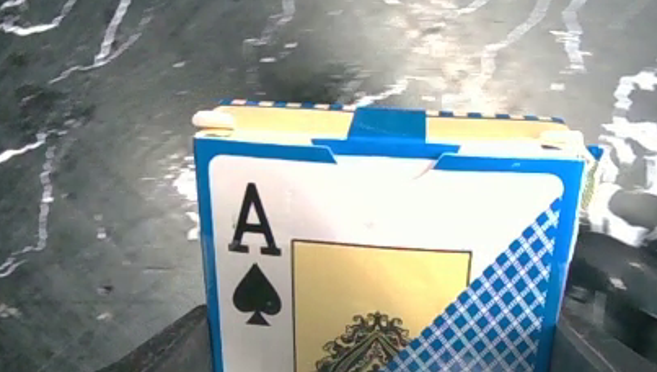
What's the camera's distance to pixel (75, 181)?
About 253 mm
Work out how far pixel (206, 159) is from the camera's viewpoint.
About 118 mm
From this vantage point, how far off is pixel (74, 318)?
About 262 mm
